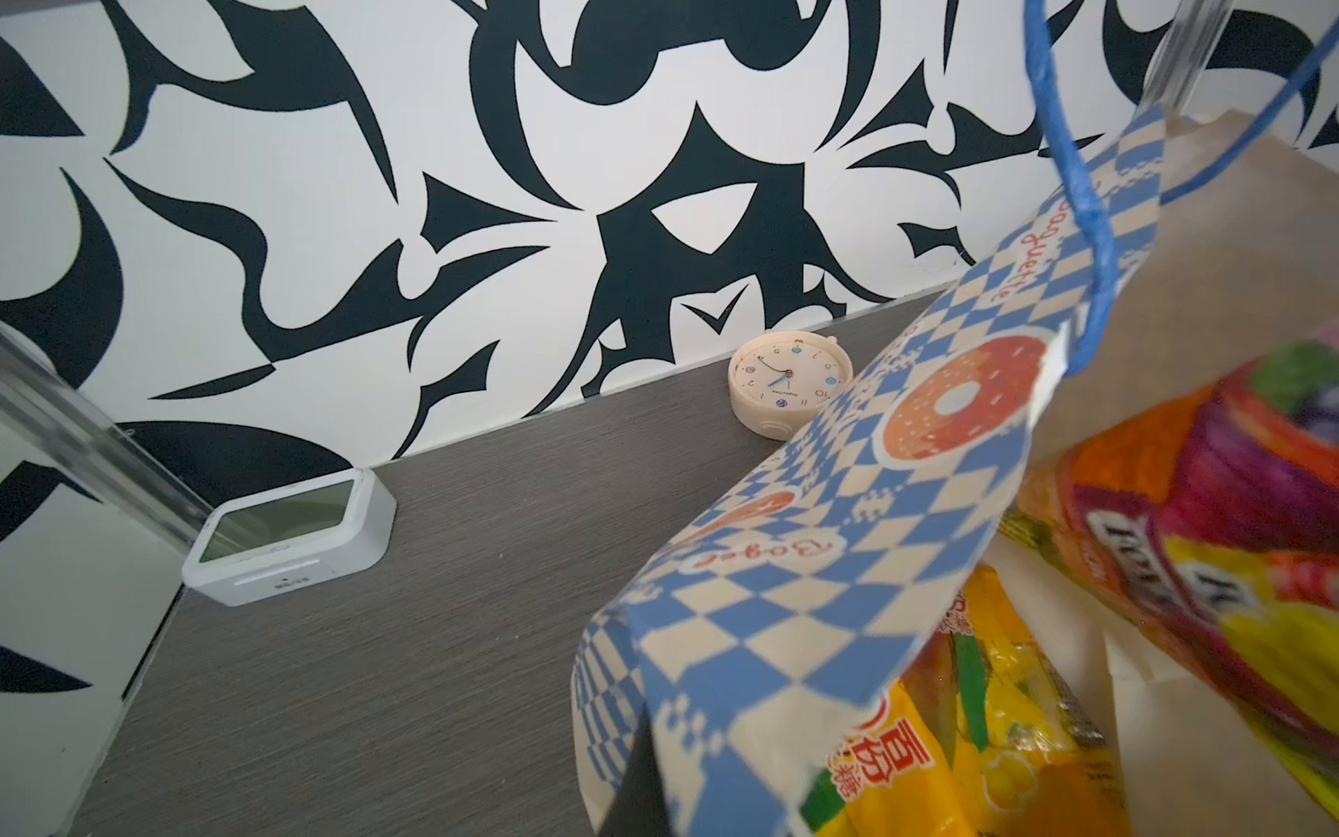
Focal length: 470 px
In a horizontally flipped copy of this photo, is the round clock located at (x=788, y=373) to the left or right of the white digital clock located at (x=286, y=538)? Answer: left
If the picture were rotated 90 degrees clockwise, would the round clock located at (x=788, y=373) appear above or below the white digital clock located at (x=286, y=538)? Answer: below
